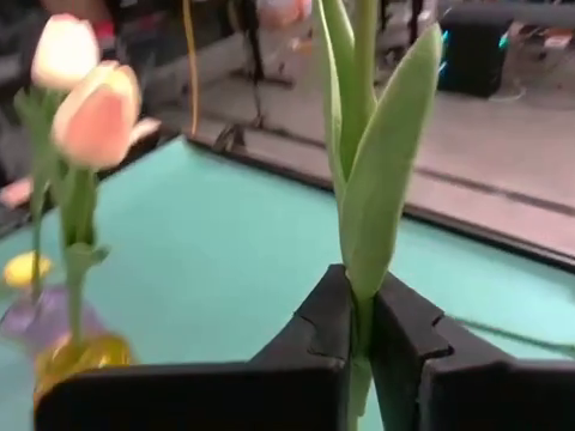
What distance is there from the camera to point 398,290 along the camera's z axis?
8.5 cm

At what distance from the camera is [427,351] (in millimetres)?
60

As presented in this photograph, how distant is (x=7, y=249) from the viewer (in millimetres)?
603

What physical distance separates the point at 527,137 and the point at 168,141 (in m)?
2.134

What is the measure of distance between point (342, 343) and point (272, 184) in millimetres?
576

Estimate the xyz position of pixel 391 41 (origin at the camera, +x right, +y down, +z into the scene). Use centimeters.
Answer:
(94.6, -158.5, 346.0)

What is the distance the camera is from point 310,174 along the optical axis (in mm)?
624

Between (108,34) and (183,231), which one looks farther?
(108,34)

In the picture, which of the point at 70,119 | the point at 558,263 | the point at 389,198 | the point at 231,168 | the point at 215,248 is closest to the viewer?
the point at 389,198

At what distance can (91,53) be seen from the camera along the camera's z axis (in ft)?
0.817

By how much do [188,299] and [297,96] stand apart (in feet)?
9.107

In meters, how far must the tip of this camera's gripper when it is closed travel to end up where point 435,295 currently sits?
0.350

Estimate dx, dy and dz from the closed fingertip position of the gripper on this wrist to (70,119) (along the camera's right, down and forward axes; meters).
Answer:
(-0.114, -0.059, 0.067)

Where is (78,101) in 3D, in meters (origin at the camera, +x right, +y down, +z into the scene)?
(-0.087, -0.048, 0.173)

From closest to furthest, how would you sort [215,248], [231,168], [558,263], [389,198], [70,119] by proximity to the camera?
[389,198] → [70,119] → [558,263] → [215,248] → [231,168]

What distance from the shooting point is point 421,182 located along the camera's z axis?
196.0 cm

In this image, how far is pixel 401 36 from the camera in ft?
11.392

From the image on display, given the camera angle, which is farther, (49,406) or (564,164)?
(564,164)

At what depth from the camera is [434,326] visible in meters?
0.068

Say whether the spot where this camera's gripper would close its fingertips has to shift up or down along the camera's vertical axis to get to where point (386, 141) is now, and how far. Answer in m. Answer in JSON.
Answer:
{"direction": "up", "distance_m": 0.034}

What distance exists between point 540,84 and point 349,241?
126.52 inches

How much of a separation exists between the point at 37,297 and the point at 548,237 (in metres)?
1.747

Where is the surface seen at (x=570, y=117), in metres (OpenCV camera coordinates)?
(1.746, -0.604, 2.218)

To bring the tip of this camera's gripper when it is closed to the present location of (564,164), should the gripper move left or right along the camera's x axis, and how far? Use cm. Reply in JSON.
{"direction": "right", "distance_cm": 142.7}

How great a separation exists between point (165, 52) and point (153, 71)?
200 mm

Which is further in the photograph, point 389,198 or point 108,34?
point 108,34

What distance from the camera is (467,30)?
2386mm
